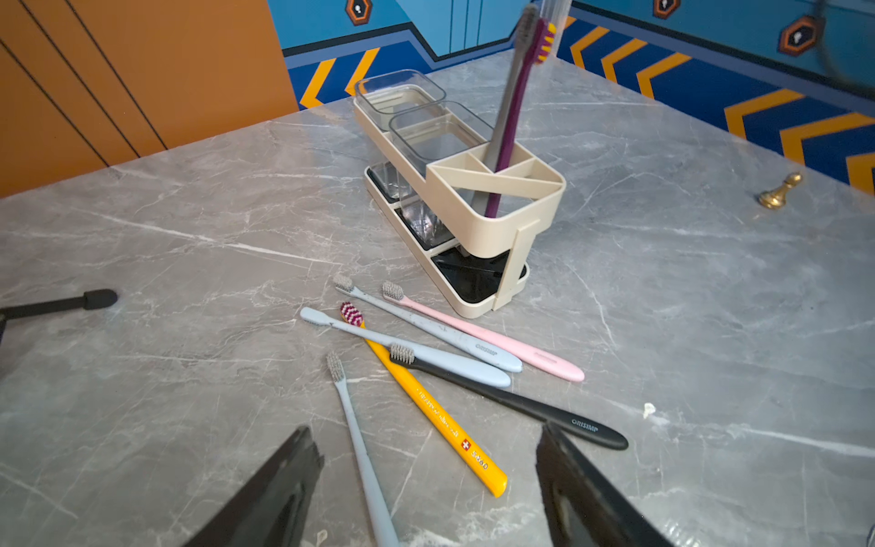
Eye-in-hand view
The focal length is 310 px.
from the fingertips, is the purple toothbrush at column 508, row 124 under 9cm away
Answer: No
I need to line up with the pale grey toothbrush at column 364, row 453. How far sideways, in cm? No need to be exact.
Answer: From here, 4cm to the left.
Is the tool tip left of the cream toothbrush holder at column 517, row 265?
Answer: Yes
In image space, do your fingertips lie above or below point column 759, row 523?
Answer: The fingertips appear above point column 759, row 523 in the image.
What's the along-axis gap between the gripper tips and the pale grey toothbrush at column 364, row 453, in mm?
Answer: Approximately 74mm.
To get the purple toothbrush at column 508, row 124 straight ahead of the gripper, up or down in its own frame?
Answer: Move the gripper up.
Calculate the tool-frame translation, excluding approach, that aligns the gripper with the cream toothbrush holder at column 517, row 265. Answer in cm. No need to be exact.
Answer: Go 7cm to the right and 2cm down.
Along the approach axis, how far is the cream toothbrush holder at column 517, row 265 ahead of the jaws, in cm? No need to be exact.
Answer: Around 16cm to go.
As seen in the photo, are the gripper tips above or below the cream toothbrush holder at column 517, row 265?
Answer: The gripper tips appear below the cream toothbrush holder at column 517, row 265 in the photo.
